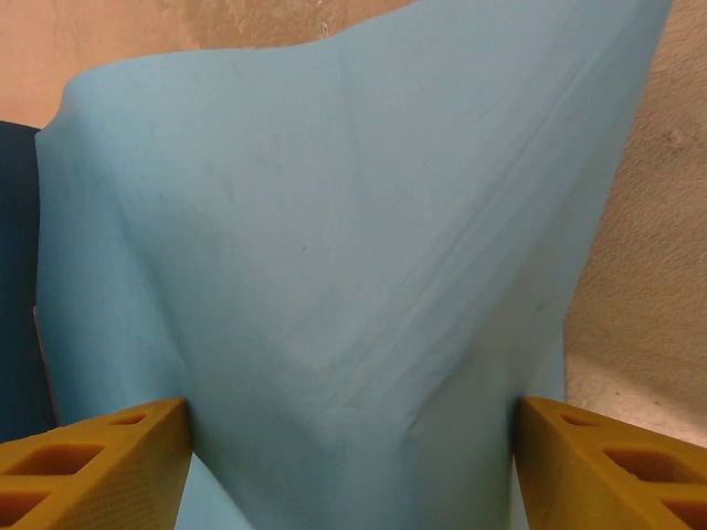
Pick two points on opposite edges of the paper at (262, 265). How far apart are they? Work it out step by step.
Actual size ≈ 15.3 cm
Edge pixels: (40, 265), (581, 265)
Size in pixels = 581 - 40 = 541 px
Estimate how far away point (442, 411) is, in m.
0.079
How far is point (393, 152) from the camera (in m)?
0.097
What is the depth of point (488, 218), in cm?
8.8
